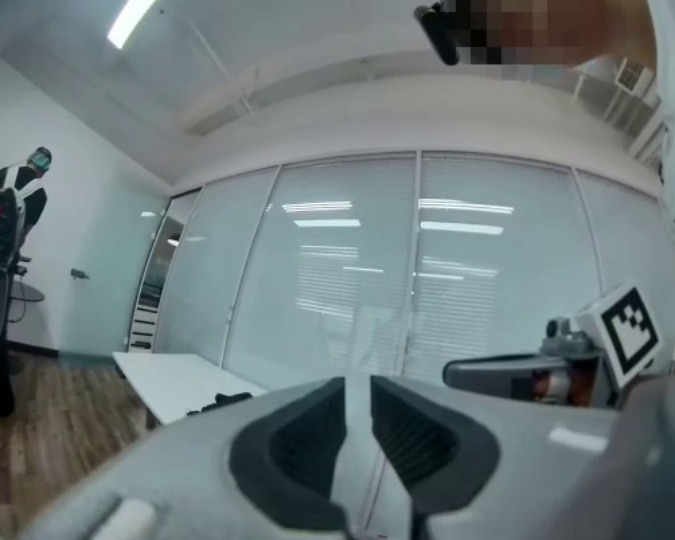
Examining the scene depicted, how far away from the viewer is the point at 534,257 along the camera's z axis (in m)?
0.769

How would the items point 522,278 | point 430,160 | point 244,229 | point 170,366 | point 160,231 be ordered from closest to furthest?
point 522,278, point 170,366, point 430,160, point 244,229, point 160,231

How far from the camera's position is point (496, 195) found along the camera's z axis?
36.33 inches

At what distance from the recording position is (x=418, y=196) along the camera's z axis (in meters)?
1.066

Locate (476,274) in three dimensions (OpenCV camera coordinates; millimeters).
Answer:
(667, 18, 854)

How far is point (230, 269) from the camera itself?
1.381m

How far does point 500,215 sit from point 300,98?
7.266 ft

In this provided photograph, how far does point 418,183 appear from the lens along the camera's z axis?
1.090m

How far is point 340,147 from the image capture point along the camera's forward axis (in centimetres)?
136.9

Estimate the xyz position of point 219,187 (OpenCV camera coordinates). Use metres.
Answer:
(-1.153, -0.816, 1.781)

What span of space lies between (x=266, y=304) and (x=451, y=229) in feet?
3.706

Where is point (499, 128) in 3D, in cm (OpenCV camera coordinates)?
(111.1, -101.2, 101.4)

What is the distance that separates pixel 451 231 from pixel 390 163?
1.997 ft

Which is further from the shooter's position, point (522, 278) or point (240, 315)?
point (240, 315)

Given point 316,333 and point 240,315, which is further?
point 240,315

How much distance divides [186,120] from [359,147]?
253.5 centimetres

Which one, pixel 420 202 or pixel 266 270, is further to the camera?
pixel 266 270

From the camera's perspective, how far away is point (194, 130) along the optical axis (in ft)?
7.641

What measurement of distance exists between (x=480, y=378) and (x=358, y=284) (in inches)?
35.87

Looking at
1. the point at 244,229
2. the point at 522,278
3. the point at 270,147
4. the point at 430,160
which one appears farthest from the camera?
the point at 270,147

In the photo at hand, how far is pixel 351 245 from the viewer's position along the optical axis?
112.1 centimetres

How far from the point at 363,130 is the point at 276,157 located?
0.749 m

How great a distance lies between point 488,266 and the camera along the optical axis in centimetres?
84.4
